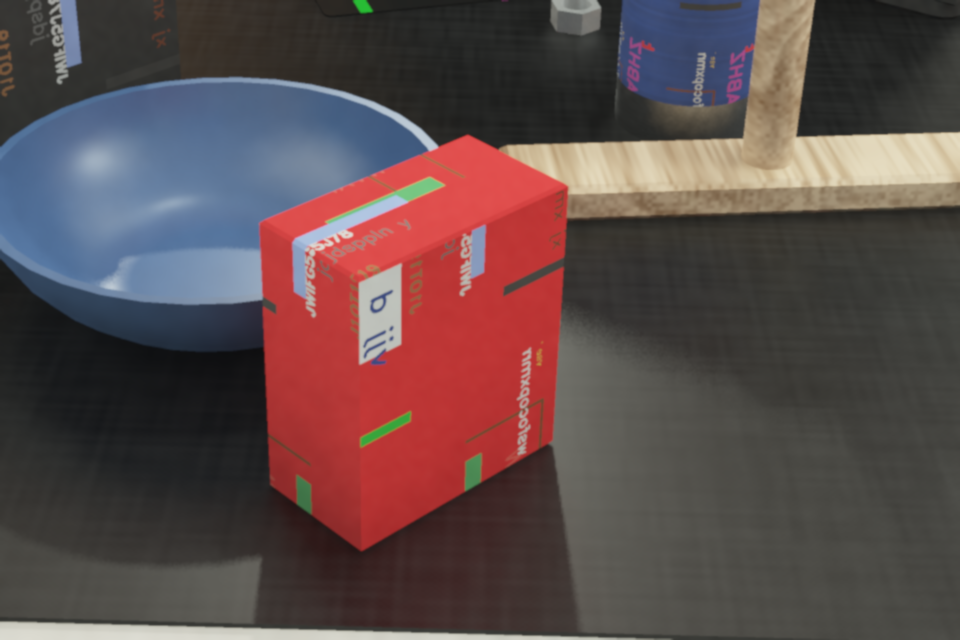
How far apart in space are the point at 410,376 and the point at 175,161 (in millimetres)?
166

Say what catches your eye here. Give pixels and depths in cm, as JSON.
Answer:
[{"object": "bowl", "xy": [179, 199], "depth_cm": 52.9}]

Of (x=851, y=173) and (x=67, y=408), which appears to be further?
(x=851, y=173)

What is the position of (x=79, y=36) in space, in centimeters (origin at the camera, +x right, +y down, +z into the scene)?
(-12.2, -8.6, 55.4)

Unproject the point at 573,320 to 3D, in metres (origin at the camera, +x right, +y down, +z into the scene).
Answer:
(0.025, 0.000, 0.494)

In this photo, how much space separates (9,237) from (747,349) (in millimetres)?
197

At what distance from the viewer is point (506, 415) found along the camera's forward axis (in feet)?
1.405

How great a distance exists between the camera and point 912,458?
0.446m

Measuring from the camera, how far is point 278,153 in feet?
1.756

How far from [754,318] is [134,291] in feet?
0.555

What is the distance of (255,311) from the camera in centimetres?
43.8

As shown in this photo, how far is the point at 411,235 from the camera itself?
38.6cm

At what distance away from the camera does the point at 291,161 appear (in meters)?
0.534

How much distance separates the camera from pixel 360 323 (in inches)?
14.83

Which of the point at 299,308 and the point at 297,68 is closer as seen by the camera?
the point at 299,308

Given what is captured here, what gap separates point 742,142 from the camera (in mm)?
560

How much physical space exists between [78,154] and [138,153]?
0.019 m

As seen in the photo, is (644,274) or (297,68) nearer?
(644,274)
